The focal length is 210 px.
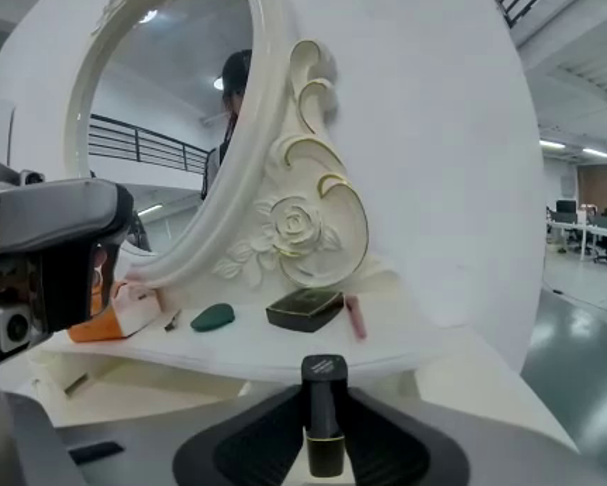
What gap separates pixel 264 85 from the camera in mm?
223

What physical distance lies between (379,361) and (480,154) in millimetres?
286

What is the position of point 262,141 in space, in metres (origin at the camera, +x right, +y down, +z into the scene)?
(-0.047, -0.114, 0.234)

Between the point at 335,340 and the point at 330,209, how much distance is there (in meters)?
0.14

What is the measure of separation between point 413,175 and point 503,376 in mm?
267

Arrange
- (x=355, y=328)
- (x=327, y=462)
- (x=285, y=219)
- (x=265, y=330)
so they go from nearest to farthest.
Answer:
1. (x=327, y=462)
2. (x=355, y=328)
3. (x=265, y=330)
4. (x=285, y=219)

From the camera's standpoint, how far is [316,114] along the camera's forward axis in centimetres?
23.0

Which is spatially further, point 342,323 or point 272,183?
point 272,183

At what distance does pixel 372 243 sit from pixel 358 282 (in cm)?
6.1

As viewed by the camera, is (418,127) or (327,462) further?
(418,127)

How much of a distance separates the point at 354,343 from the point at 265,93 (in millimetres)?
272

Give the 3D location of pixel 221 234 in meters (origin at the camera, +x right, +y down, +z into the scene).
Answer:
(-0.101, -0.012, 0.262)

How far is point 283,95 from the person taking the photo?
0.22 m

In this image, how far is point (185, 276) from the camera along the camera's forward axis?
11.27 inches

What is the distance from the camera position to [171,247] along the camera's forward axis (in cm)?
27.8

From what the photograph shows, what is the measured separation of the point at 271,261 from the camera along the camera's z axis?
26.2 centimetres

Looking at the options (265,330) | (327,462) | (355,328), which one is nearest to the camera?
(327,462)

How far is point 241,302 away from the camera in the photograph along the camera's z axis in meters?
0.28

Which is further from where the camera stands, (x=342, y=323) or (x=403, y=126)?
(x=403, y=126)

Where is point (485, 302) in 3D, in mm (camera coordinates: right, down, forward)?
(271, 80, 244)

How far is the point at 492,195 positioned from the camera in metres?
0.22

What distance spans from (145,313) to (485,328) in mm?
523

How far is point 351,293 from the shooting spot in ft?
0.81
